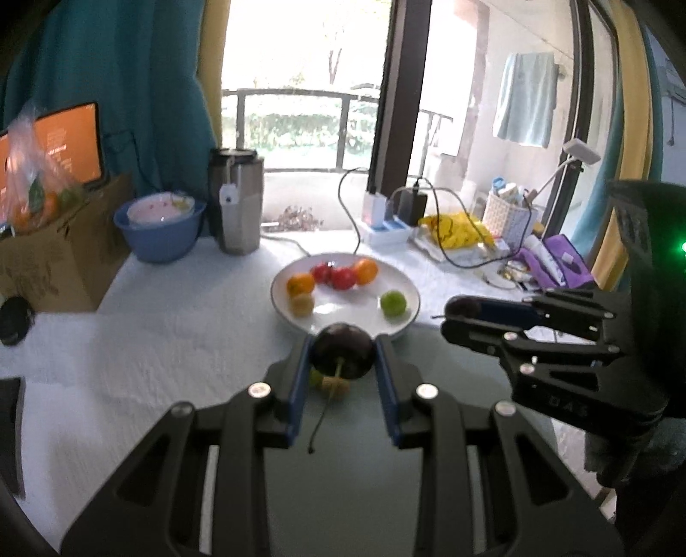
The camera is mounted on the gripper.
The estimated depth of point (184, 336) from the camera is 0.252 m.
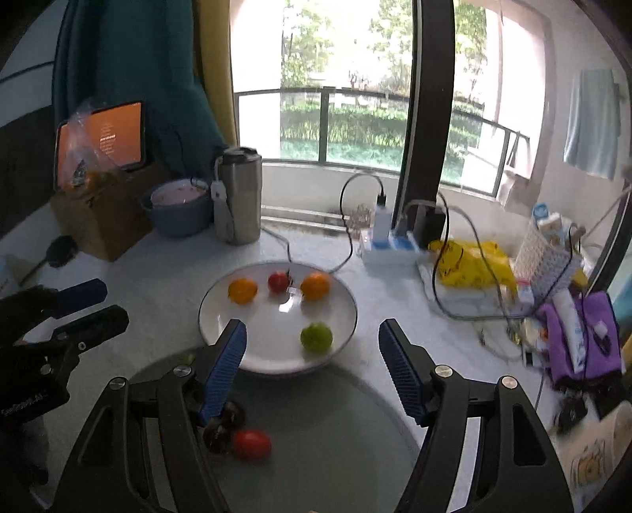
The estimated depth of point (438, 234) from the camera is 0.356 m.
